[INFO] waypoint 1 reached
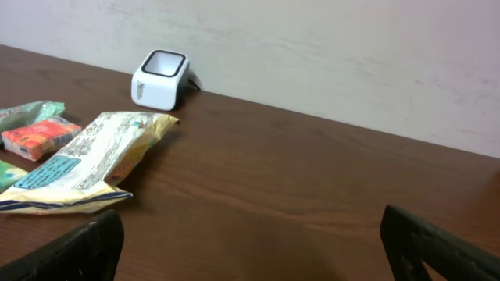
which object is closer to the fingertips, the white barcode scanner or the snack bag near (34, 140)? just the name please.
snack bag
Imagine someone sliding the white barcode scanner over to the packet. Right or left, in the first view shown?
left
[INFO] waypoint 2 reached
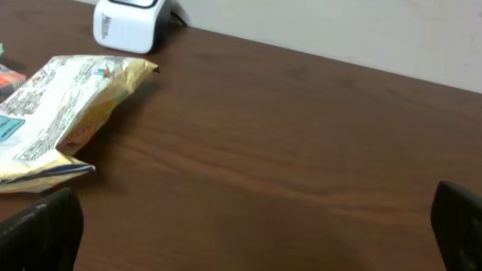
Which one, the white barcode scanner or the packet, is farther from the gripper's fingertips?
white barcode scanner
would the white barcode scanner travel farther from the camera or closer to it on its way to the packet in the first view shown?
closer
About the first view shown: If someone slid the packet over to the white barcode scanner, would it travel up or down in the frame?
up
